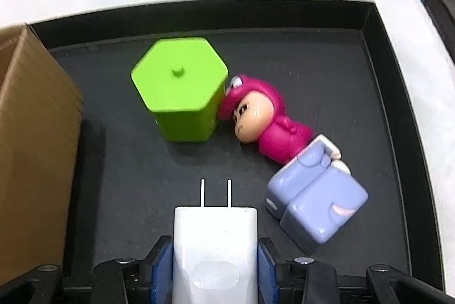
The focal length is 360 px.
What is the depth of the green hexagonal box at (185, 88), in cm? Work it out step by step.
Actual span ≈ 4.9 cm
Edges: (149, 111), (225, 63)
Span in pixels = √((225 − 149)² + (111 − 63)²) = 90 px
Depth = focal length × actual span / span in pixels = 360 × 4.9 / 90 = 19.6 cm
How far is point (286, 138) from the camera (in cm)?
19.5
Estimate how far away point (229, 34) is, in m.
0.254
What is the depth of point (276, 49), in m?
0.246
